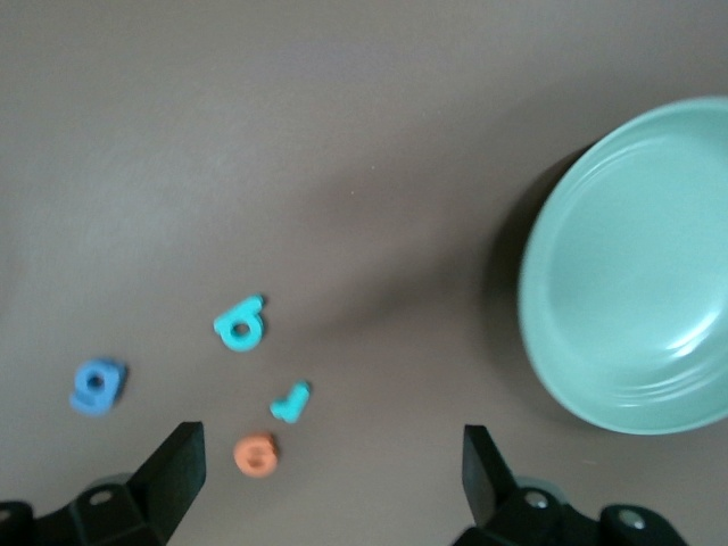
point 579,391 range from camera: 10.8 inches
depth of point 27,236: 9.7 inches
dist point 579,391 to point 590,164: 5.5 inches
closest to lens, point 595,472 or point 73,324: Point 73,324
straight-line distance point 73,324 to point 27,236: 2.2 inches
